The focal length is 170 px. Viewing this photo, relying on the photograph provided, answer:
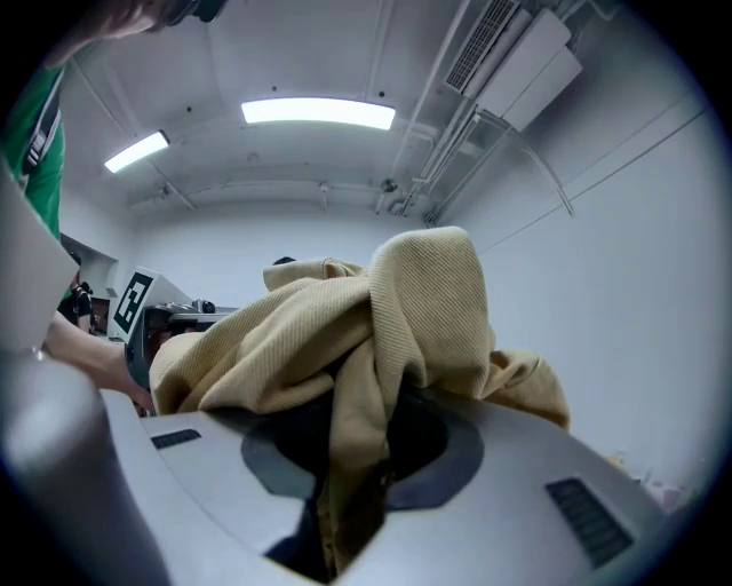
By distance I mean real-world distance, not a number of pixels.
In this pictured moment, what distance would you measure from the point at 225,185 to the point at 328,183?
4.475 ft

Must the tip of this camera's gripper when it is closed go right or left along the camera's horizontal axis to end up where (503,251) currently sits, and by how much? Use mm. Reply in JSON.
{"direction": "right", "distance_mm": 1367}

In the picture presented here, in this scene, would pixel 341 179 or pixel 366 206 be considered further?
pixel 366 206

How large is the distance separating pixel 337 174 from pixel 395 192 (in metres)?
0.780

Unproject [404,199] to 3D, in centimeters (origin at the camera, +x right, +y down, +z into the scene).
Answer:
(54.7, -137.1, 223.3)

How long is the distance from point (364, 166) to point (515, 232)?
1.870 meters

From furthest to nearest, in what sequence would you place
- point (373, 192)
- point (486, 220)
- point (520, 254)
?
point (373, 192), point (486, 220), point (520, 254)

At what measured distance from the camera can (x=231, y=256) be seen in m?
1.911

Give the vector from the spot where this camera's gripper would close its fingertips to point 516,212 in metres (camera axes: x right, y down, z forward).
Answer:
(1.420, -0.844, 1.117)

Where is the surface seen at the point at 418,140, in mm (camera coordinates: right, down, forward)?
(573, -1710, 1470)

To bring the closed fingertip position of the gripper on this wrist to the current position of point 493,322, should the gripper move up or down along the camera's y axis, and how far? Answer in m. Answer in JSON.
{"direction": "down", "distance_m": 0.206}

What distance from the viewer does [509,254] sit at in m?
1.351

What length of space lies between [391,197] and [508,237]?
5.121 ft

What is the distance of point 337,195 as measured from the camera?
219.6cm

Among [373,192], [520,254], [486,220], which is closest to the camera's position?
[520,254]

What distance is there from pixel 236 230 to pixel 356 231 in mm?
1685

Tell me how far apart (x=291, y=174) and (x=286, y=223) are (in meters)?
0.646

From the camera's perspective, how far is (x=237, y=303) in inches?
72.30

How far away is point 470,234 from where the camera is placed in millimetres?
1872

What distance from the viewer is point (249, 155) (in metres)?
1.557

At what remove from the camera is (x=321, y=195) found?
1.995 m

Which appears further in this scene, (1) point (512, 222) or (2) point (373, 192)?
(2) point (373, 192)

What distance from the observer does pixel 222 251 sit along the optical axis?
6.214 feet

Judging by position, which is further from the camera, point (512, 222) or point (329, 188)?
point (329, 188)

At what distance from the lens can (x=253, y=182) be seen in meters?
1.703

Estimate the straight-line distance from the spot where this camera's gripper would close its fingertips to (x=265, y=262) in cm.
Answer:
231.4

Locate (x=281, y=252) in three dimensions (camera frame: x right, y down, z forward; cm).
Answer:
(-106.9, -56.7, 205.6)
